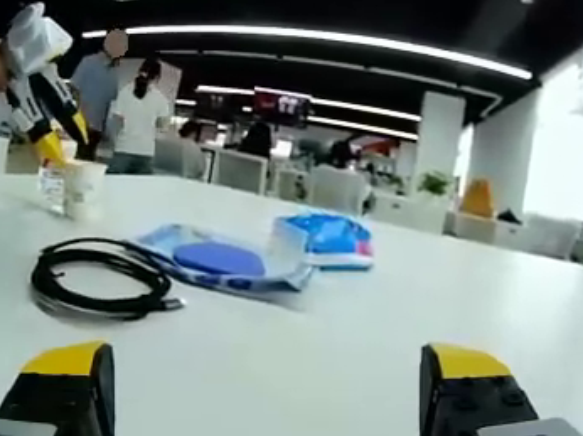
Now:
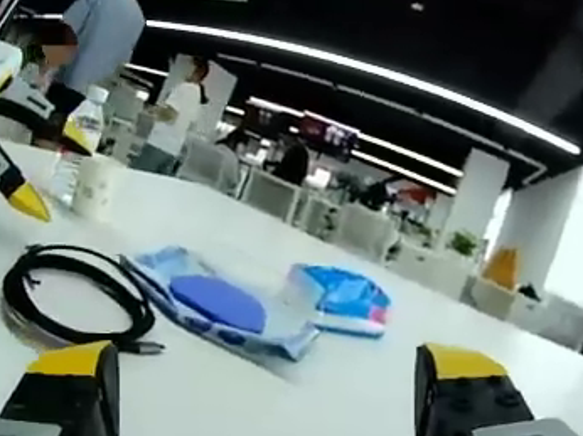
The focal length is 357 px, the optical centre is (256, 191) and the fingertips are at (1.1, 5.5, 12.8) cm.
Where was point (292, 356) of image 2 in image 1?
[295, 287]
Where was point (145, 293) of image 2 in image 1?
[155, 265]
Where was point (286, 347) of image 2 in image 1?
[288, 281]
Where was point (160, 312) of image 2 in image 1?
[172, 277]
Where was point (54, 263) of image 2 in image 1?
[70, 256]
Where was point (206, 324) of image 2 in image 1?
[214, 277]
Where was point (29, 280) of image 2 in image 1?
[53, 274]
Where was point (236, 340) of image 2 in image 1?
[244, 285]
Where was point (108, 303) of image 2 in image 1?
[125, 279]
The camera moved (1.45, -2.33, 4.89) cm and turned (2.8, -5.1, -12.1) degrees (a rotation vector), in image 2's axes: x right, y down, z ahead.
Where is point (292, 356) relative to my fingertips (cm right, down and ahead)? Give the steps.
Match in image 1: (295, 287)
Lens distortion: too large to triangulate
Estimated depth ≈ 29.7 cm
Right of the camera ≈ 3.3 cm
Down from the camera ≈ 15.0 cm
From the fingertips = (right, down, depth) - fingertips = (3.3, 15.0, 29.7) - (1.1, 5.5, 12.8) = (2.2, 9.5, 16.9) cm
Would closing now pinch that exact spot? no
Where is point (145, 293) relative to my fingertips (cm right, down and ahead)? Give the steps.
Match in image 1: (155, 265)
Lens distortion: too large to triangulate
Estimated depth ≈ 32.4 cm
Right of the camera ≈ -10.7 cm
Down from the camera ≈ 10.0 cm
From the fingertips = (right, down, depth) - fingertips = (-10.7, 10.0, 32.4) - (1.1, 5.5, 12.8) = (-11.8, 4.5, 19.6) cm
Would closing now pinch that exact spot? no
